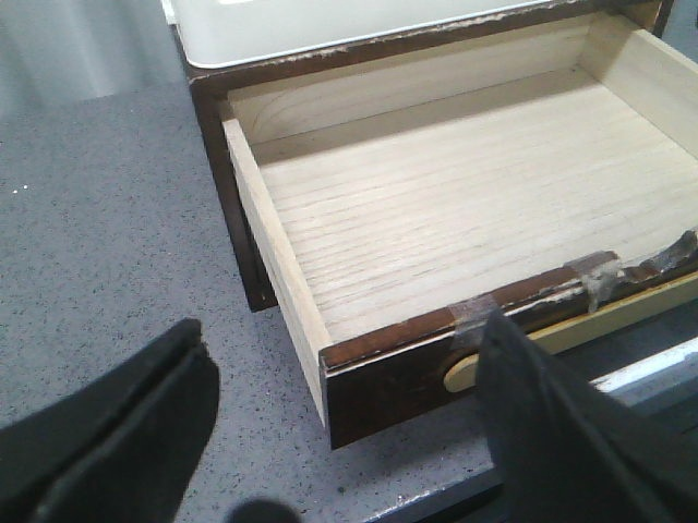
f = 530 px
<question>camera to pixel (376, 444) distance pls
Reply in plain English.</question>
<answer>I'd estimate 35.7 centimetres.</answer>
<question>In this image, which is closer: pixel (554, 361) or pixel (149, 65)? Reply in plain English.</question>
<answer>Pixel (554, 361) sits closer.</answer>
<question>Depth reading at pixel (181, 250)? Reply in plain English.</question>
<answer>50.0 centimetres.</answer>
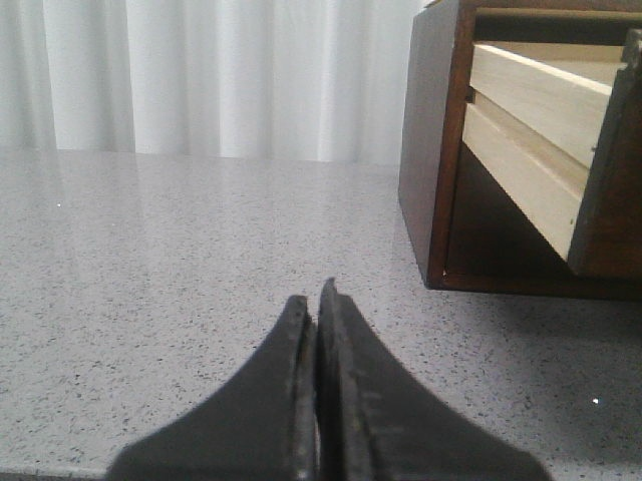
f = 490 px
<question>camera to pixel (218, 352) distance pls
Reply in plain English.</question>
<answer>I'd estimate 29.0 centimetres.</answer>
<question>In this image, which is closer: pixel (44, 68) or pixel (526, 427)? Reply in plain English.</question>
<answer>Pixel (526, 427) sits closer.</answer>
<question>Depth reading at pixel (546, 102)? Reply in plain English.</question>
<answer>20.7 centimetres.</answer>
